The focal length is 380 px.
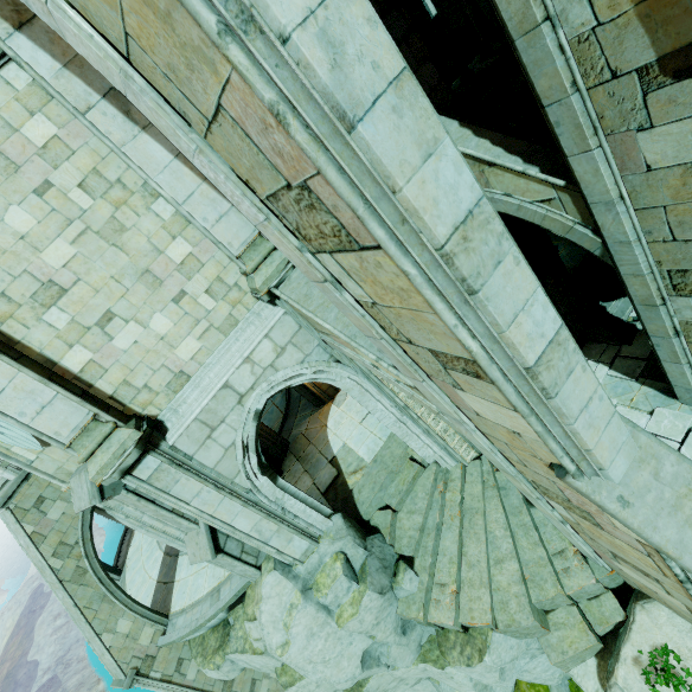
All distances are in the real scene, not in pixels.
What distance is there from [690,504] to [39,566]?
15.7 metres

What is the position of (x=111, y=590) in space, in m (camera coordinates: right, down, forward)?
(-7.53, 7.84, 12.19)

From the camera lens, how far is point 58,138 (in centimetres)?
571

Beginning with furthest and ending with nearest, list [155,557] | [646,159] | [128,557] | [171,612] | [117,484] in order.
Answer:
[128,557], [155,557], [171,612], [117,484], [646,159]

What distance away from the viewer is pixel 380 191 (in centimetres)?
218

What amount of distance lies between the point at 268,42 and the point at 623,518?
480 centimetres

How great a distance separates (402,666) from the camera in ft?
30.4

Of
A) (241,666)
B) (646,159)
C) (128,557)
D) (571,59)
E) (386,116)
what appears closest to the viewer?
(386,116)

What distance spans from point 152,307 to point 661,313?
9365 millimetres

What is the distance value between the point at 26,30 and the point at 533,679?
15.4 meters

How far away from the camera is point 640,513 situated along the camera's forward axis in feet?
12.3

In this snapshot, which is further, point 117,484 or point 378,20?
point 117,484

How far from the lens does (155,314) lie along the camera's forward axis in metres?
6.78

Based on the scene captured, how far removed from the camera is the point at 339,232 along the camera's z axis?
2.83 m

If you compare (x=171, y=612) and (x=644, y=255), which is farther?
(x=171, y=612)

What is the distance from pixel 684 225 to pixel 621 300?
6.61 metres

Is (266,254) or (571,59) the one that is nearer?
(571,59)

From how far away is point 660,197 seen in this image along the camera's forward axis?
5489 millimetres

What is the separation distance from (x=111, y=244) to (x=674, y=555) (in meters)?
8.35

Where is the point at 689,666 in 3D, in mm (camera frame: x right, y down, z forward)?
(5686, 5310, 6478)

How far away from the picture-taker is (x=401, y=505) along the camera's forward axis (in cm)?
1014

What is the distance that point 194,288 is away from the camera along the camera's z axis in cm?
700

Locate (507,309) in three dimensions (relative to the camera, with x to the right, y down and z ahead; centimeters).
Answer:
(113, -26, 266)
